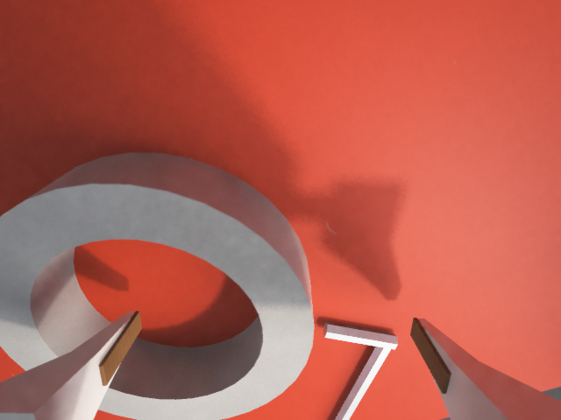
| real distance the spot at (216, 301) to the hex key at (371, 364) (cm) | 7.4 |
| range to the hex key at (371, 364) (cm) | 14.4 |
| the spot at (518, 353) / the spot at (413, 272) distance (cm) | 7.2 |
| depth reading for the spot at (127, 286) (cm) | 13.1 |
